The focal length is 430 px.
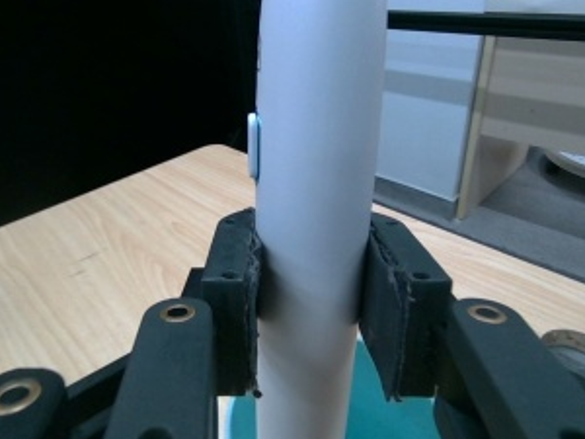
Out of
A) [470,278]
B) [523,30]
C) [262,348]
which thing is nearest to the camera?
[262,348]

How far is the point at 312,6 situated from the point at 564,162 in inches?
74.72

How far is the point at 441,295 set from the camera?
7.4cm

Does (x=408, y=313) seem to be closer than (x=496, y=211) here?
Yes

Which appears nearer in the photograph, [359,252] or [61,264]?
[359,252]

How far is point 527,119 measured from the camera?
4.044 feet

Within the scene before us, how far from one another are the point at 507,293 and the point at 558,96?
3.391ft

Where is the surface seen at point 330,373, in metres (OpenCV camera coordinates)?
(0.008, 0.035, 0.096)

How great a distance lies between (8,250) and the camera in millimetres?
461

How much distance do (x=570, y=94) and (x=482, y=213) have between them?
0.560 metres

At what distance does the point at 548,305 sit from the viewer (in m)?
0.354

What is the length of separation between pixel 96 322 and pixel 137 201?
0.214 meters

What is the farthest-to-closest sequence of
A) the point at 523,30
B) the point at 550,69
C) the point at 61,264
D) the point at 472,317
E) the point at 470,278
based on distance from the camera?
1. the point at 550,69
2. the point at 523,30
3. the point at 61,264
4. the point at 470,278
5. the point at 472,317

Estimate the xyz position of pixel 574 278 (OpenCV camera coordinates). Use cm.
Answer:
(83.7, 17.4, 129.4)

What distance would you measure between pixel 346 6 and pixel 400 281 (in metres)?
0.048

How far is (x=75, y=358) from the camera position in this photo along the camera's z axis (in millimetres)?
329

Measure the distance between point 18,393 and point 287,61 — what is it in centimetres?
6.6

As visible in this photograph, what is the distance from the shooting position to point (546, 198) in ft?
5.521

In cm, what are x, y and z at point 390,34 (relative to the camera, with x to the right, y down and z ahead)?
(30.4, -57.4, 132.3)

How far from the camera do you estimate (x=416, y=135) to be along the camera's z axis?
4.738 ft

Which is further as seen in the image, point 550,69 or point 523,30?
point 550,69

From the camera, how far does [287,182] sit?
0.082 metres

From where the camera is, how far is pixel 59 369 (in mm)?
320
